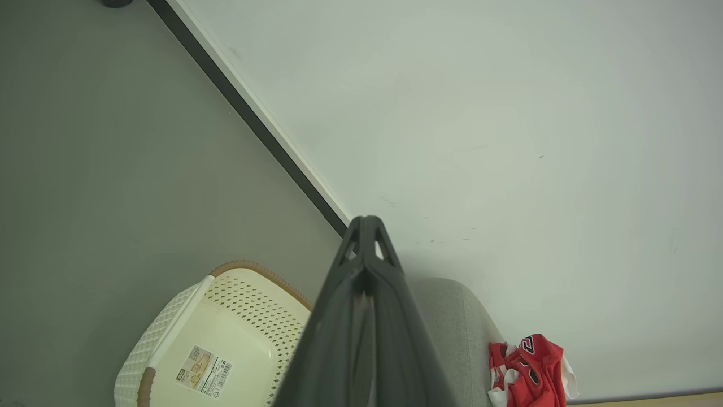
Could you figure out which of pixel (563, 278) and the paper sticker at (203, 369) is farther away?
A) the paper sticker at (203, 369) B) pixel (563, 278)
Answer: B) pixel (563, 278)
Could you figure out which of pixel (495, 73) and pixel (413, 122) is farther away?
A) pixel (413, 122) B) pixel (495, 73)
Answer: A) pixel (413, 122)
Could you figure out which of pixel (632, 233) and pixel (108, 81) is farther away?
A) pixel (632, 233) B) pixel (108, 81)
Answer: A) pixel (632, 233)
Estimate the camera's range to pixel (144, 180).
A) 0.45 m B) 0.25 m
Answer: A) 0.45 m
